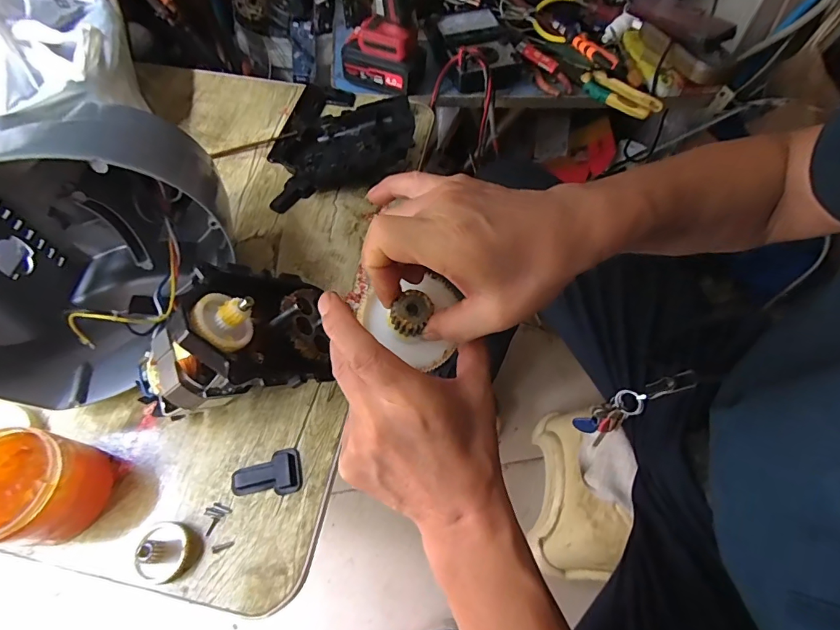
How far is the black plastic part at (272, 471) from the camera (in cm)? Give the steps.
Endpoints: (231, 488), (301, 467)
Physical size: about 6.7 cm
Size in pixels = sqrt((301 - 231)^2 + (488 - 467)^2) = 73 px
Focal length: about 430 px
Distance = focal length * physical size / size in pixels = 430 * 6.7 / 73 = 39.5 cm
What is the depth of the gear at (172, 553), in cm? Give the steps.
Endpoints: (141, 578), (192, 527)
Physical size: about 5.7 cm
Size in pixels = sqrt((192 - 141)^2 + (578 - 527)^2) = 72 px
Distance = focal length * physical size / size in pixels = 430 * 5.7 / 72 = 34.0 cm
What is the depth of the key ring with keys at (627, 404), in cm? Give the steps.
Endpoints: (584, 433), (690, 370)
Physical size: about 14.8 cm
Size in pixels = sqrt((690 - 584)^2 + (433 - 370)^2) = 123 px
Distance = focal length * physical size / size in pixels = 430 * 14.8 / 123 = 51.7 cm
